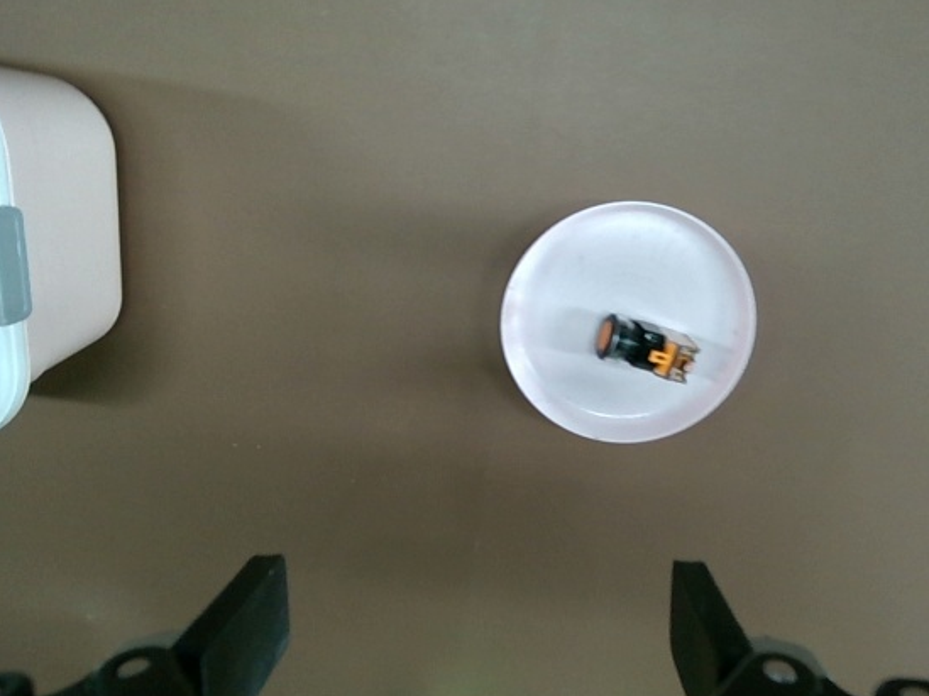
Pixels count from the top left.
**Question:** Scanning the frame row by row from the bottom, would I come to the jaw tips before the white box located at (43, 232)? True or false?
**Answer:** true

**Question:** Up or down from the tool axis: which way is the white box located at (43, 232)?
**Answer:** up

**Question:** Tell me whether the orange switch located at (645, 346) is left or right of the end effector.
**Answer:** right

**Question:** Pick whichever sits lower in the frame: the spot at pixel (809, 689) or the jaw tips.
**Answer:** the spot at pixel (809, 689)

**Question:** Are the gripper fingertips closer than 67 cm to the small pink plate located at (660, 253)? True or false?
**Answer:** true

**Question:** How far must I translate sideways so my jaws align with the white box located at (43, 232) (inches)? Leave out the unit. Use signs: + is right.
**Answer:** -10.8

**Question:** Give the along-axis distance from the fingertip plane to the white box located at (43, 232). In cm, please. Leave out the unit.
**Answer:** 23.5

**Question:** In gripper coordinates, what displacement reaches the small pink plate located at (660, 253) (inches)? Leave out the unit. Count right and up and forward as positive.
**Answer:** (4.3, 3.3, 12.8)

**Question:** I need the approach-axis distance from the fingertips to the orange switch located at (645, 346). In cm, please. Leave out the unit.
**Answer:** 30.4

